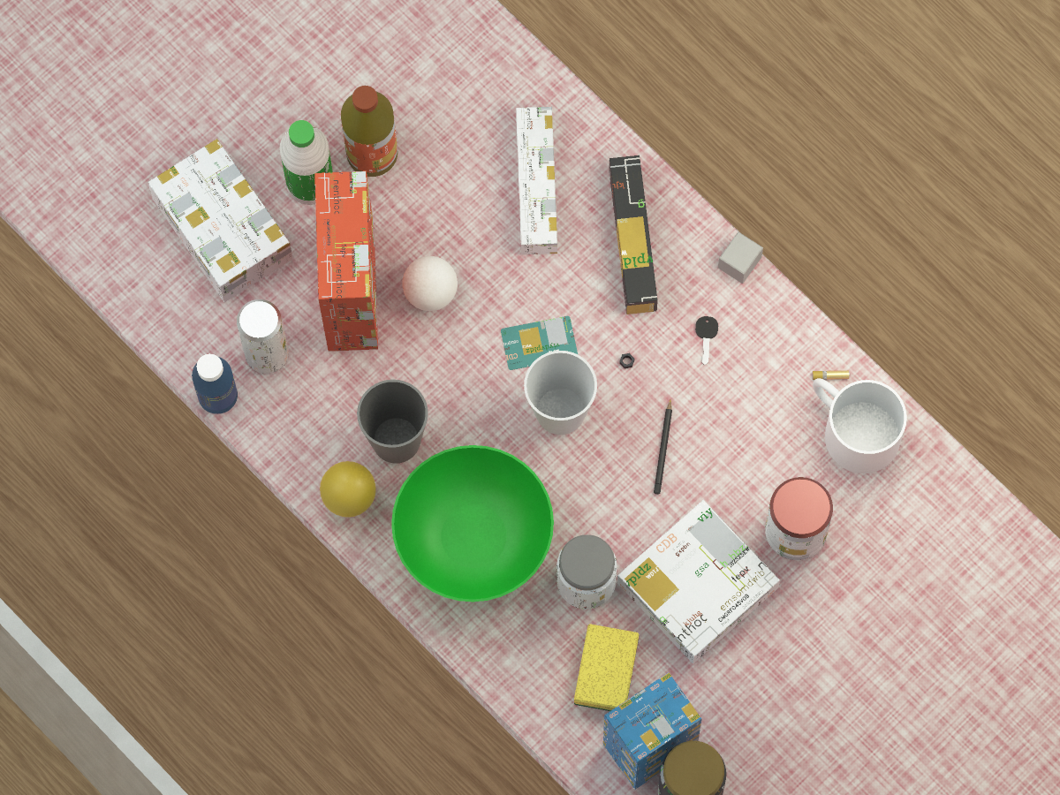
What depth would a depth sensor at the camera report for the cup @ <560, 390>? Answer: About 4.7 meters.
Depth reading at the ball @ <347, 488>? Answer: Looks like 4.6 meters.
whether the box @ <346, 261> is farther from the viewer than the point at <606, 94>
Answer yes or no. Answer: no
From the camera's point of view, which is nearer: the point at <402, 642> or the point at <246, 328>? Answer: That's the point at <246, 328>.
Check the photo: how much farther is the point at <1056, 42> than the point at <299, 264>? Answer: The point at <1056, 42> is 0.9 meters farther back.
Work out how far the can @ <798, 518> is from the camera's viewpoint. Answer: 4.5 meters or so.
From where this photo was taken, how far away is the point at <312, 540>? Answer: I'd estimate 5.4 meters.
